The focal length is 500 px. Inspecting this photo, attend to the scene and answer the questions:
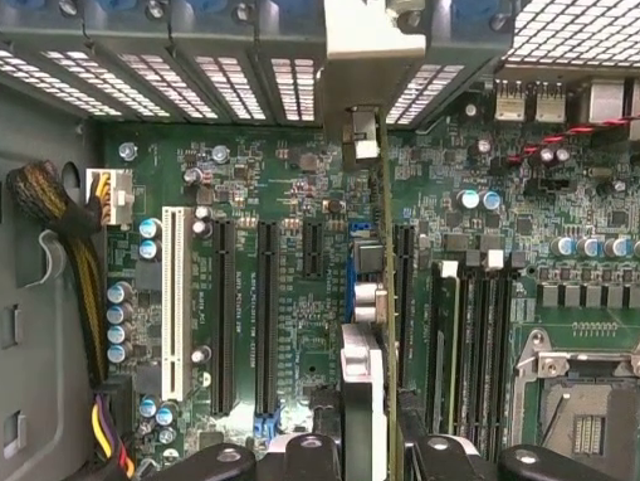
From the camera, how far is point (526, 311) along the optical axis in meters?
0.230

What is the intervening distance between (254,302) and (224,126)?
0.267 feet

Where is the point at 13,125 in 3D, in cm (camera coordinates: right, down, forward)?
(-10.3, -3.9, 16.9)

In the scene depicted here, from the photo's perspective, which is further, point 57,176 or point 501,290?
point 501,290

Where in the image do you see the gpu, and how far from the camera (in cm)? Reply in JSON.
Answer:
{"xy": [365, 377], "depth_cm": 13.2}

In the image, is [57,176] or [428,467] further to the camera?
[57,176]

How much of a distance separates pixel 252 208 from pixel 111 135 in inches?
2.80

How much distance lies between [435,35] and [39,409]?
0.190 meters

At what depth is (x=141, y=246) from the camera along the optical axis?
22.0 cm

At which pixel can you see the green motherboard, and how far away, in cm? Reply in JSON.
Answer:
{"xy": [273, 186], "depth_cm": 22.8}

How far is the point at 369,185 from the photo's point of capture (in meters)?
0.228

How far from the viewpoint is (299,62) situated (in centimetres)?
13.6

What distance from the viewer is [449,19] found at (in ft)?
0.389

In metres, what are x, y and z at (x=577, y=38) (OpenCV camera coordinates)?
(0.086, -0.068, 0.164)

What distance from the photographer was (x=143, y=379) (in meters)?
0.226

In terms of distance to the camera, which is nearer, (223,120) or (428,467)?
(428,467)

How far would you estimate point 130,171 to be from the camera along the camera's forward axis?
0.226 metres

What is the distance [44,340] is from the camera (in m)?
0.192

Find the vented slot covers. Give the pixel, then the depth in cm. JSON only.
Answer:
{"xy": [185, 78], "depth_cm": 15.5}

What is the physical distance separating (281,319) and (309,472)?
5.45 inches
